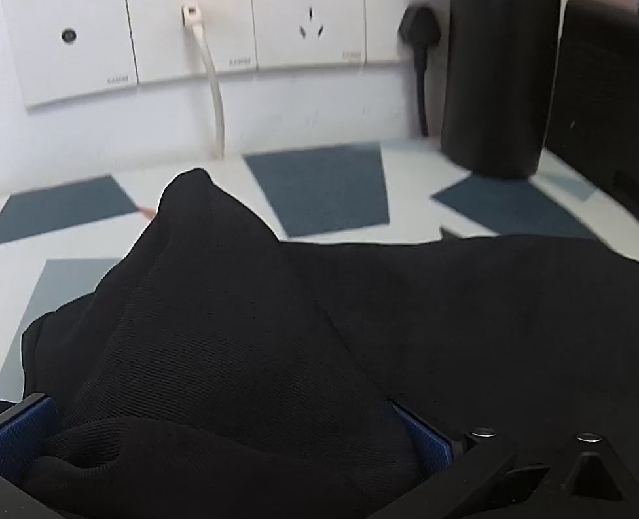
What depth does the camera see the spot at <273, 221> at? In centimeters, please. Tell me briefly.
I'd say 27.8 cm.
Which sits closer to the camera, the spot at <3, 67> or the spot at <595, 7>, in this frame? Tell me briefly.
It looks like the spot at <3, 67> is nearer.
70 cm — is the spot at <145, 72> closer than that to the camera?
yes
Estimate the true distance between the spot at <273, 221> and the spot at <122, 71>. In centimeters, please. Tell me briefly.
Estimated: 15.4 cm.
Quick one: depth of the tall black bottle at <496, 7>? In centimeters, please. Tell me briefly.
It's roughly 27.6 cm from the lens.
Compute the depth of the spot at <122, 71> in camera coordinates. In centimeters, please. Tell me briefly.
Looks like 30.2 cm.
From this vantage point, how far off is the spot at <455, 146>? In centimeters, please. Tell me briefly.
About 34.8 cm from the camera.
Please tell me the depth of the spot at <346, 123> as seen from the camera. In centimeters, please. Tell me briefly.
Estimated at 38.1 cm.
